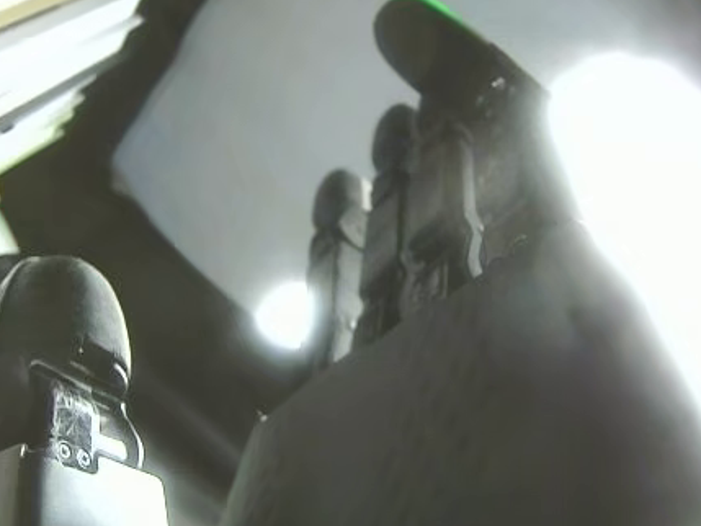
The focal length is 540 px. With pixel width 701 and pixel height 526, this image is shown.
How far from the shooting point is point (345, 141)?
38.9 cm

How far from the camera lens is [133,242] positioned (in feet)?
2.16

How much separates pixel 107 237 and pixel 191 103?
27.9 cm

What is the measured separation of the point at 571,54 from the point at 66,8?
0.24 metres

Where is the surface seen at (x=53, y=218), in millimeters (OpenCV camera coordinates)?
(-324, -49, 596)

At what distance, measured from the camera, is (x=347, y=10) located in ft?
1.06

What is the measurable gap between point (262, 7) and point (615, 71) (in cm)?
22.5

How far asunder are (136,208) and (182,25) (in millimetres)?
255

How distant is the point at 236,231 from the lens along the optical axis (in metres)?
0.53

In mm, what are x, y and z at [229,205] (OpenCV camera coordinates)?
(-114, -55, 508)

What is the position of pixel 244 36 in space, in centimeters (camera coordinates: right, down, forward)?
(-7.5, -16.1, 38.0)

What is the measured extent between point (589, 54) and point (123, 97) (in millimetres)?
402

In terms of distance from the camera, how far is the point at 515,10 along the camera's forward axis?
278mm

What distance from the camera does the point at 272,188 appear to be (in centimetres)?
46.2

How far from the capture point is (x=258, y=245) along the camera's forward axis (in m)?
0.53

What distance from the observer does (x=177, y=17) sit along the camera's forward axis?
40.4 centimetres

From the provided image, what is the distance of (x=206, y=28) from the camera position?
0.39 meters

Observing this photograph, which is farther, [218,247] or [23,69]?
[218,247]

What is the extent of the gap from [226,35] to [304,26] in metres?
0.07
